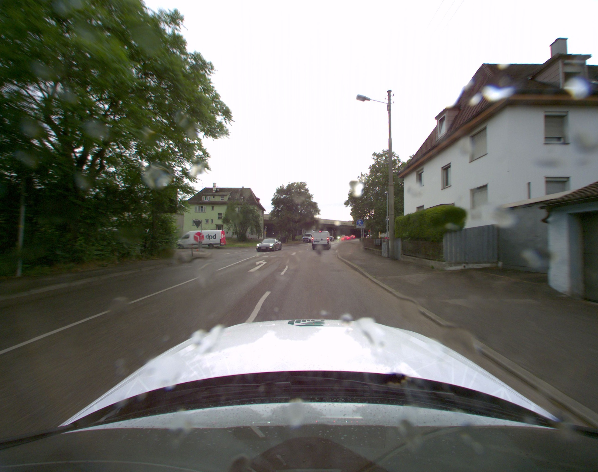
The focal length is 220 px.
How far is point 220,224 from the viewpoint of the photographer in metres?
48.4

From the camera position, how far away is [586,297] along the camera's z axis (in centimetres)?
526

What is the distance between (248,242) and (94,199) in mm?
31940

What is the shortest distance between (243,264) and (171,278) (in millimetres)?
4513

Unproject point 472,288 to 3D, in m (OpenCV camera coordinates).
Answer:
(4.62, 1.45, 6.11)

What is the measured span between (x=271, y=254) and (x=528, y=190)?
1692 centimetres

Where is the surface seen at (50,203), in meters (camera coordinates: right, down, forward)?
(-9.49, -1.15, 8.40)

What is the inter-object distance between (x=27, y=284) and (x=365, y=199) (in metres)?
37.4

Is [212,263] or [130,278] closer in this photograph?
[130,278]

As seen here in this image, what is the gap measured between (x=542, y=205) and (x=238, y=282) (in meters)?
8.98

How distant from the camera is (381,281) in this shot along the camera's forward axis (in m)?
7.28

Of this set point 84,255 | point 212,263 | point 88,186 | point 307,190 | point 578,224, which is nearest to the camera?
point 578,224

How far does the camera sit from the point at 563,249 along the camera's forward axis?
217 inches

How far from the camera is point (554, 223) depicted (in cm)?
570

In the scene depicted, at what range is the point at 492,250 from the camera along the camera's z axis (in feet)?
28.0

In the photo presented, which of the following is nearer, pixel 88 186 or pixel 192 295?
pixel 192 295

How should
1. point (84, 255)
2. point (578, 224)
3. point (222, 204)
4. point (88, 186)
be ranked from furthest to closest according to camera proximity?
point (222, 204)
point (84, 255)
point (88, 186)
point (578, 224)

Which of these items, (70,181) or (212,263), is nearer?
(70,181)

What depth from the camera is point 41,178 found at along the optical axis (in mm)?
7513

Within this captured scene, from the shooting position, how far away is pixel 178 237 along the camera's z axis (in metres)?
15.5

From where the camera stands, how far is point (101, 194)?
12.7 m

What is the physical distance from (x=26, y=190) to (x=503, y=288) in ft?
54.5

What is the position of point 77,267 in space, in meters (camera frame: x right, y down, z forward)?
(-8.76, 1.25, 8.67)
